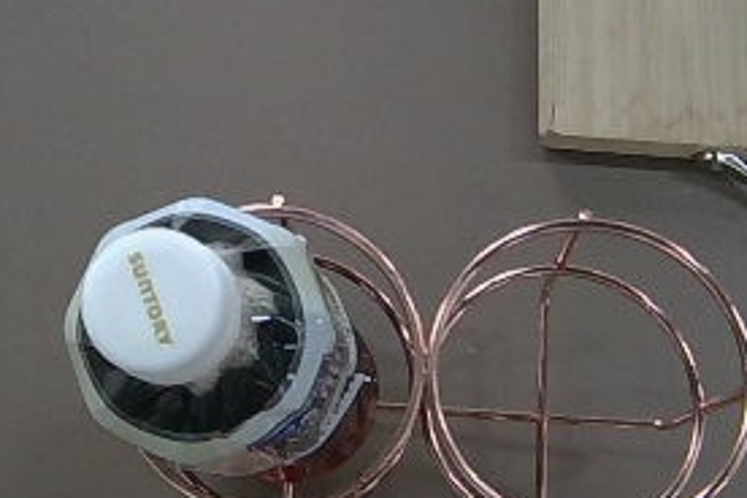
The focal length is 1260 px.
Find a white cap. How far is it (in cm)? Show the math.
Position in the image: (158, 301)
Endpoints: (87, 269), (233, 341)
Span in the image = √((233 - 87)² + (341 - 269)²) = 163 px
Physical span ≈ 3.7 cm
Depth = focal length × physical span / span in the image = 1260 × 3.7 / 163 = 28.6 cm
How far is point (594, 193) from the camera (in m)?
0.495
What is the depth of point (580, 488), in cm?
46.1
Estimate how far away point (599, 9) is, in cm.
50.5
